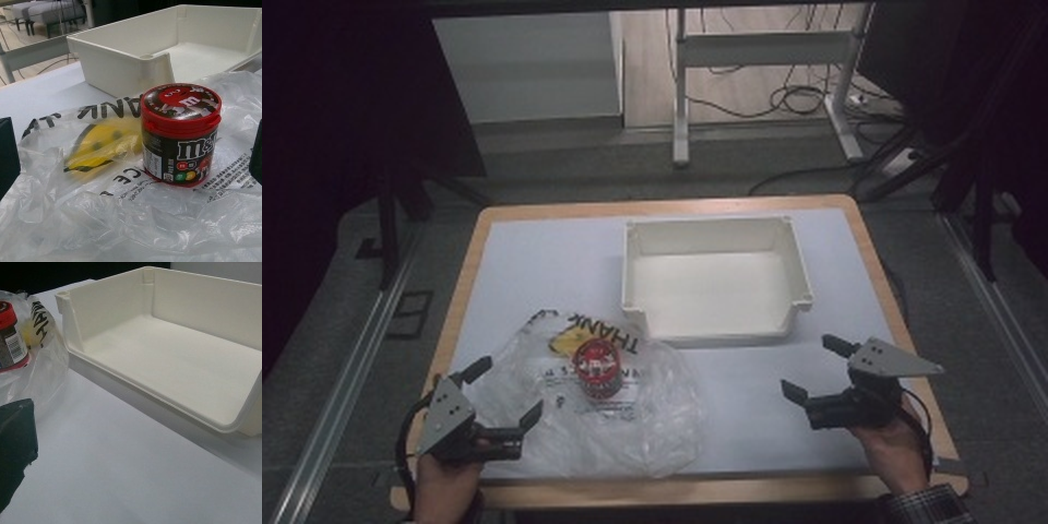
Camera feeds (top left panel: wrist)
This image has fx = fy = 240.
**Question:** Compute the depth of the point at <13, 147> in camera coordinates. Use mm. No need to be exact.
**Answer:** around 84 mm

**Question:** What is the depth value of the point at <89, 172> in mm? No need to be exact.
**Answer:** around 231 mm

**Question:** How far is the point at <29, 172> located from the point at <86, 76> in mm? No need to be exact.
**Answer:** around 254 mm

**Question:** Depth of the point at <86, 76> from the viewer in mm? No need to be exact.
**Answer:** around 397 mm

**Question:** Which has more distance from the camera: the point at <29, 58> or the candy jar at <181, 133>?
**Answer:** the point at <29, 58>

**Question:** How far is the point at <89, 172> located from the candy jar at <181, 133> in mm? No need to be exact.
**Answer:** around 103 mm

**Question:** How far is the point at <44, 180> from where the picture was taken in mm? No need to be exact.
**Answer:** around 172 mm

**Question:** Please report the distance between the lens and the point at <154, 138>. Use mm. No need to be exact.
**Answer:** around 190 mm

